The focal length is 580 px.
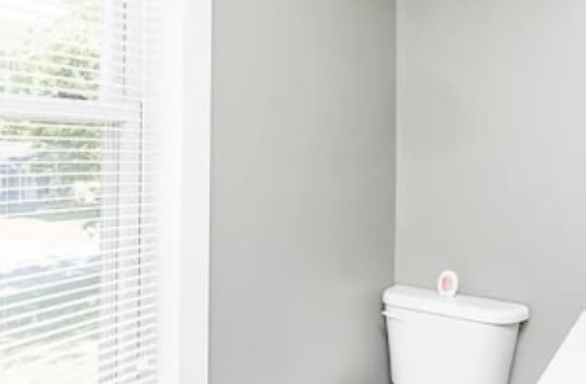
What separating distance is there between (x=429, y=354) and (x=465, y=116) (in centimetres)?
88

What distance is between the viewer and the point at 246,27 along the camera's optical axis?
155 centimetres

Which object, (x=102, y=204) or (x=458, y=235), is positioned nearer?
(x=102, y=204)

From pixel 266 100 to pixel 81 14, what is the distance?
23.0 inches

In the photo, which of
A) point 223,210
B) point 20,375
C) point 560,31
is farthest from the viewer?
point 560,31

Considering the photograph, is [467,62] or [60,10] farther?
[467,62]

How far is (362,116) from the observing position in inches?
82.0

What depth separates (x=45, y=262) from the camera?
1173mm

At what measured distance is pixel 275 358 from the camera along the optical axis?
1.72 meters

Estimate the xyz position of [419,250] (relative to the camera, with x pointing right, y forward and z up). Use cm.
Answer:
(50, 228, -23)

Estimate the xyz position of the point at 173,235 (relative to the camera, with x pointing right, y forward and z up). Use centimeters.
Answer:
(-28, 137, -10)

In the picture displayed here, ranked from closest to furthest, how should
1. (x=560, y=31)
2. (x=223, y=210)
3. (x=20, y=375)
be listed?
(x=20, y=375) → (x=223, y=210) → (x=560, y=31)

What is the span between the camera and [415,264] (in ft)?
7.50

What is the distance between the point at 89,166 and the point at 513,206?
58.6 inches

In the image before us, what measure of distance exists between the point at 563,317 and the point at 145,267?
1462mm

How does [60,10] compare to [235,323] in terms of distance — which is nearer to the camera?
[60,10]

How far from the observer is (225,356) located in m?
1.54

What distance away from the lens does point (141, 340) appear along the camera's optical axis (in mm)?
1362

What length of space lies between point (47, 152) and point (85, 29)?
270mm

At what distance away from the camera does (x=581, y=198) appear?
197 centimetres

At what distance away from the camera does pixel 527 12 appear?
6.64 ft

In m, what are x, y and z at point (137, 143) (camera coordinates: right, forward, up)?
(-0.36, 1.34, 0.12)

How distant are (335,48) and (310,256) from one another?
0.69 m
